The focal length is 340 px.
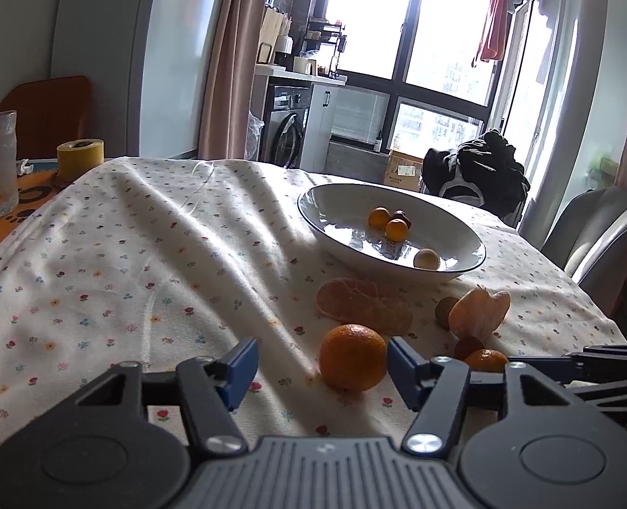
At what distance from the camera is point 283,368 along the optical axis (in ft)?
0.66

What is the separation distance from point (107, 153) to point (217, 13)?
635 mm

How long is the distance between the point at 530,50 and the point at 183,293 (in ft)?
8.11

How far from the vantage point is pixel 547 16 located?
1.42m

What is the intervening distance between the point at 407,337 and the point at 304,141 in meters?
2.17

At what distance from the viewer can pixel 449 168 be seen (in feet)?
4.04

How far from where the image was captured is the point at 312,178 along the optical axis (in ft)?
1.83

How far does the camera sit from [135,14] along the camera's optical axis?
710 millimetres

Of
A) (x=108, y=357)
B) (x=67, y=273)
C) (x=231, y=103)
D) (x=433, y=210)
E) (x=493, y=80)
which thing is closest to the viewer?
(x=108, y=357)

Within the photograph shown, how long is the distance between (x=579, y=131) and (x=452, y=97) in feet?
5.48

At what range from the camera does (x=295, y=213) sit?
0.41m

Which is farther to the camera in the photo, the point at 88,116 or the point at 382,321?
the point at 88,116

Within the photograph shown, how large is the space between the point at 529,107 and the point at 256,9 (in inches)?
65.85

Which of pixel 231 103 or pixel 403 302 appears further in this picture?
pixel 231 103

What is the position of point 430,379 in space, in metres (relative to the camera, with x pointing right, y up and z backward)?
(0.037, -0.039, -0.098)

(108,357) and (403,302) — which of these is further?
(403,302)

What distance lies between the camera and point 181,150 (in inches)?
44.00

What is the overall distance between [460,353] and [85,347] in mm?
259

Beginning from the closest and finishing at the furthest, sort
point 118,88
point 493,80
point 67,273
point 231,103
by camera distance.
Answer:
point 67,273 → point 118,88 → point 231,103 → point 493,80

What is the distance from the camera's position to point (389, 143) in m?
2.77

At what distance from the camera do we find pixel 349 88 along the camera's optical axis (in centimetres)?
271.8

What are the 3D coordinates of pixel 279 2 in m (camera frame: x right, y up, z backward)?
(-0.307, 2.170, -2.347)

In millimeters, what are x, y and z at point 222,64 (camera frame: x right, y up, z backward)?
(-341, 703, -1095)
